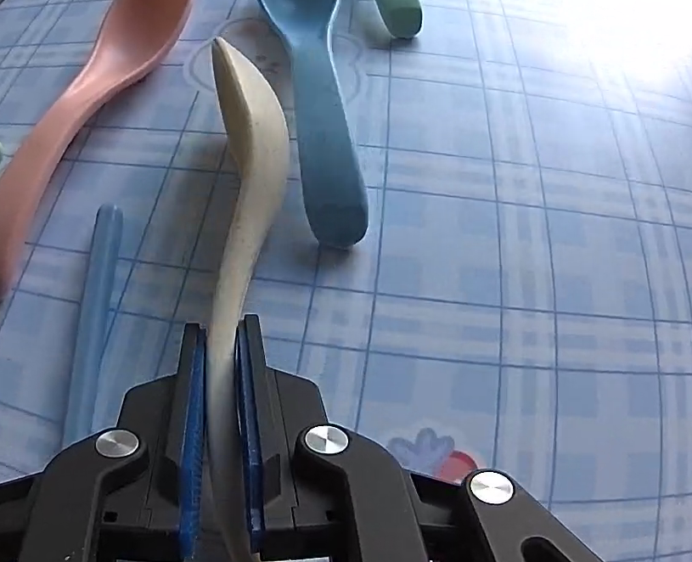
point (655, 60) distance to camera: 19.4 cm
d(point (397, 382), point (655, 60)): 18.9 cm
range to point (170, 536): 6.2 cm
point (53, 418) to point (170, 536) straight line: 7.5 cm
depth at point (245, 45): 18.5 cm
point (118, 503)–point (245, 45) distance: 17.2 cm
